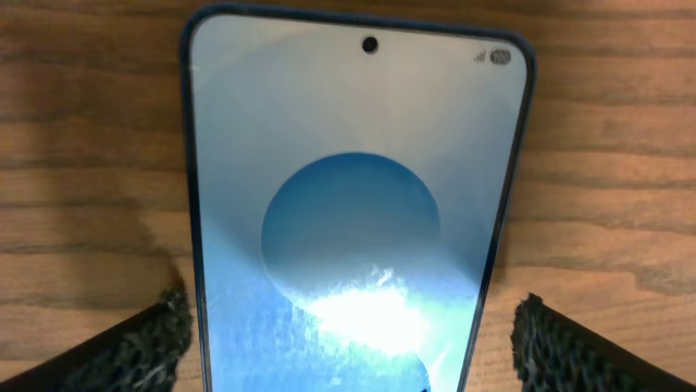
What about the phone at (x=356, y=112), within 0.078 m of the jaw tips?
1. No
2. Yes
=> 2. Yes
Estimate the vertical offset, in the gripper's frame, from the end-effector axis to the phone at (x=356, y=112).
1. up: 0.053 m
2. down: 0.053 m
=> 1. up: 0.053 m
